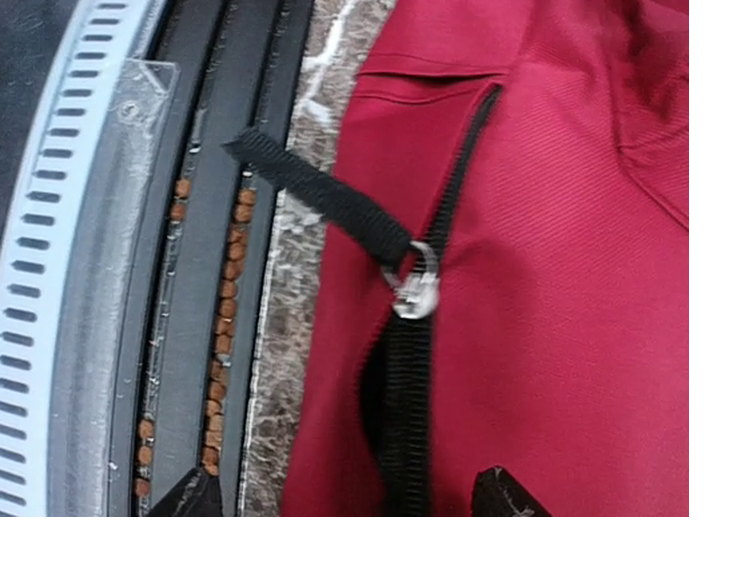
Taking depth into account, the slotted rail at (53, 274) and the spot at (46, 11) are 15.0 centimetres apart.
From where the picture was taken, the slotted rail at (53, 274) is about 17.4 centimetres away.
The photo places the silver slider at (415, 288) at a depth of 9.9 centimetres.
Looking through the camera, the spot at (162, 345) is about 18.2 centimetres away.
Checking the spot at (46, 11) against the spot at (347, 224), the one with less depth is the spot at (347, 224).
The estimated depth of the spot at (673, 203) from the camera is 11.2 centimetres.
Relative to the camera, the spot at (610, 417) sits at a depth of 10.5 centimetres.
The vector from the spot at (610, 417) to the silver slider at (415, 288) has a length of 6.8 centimetres.
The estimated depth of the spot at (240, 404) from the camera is 18.3 centimetres.
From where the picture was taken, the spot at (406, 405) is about 9.7 centimetres away.
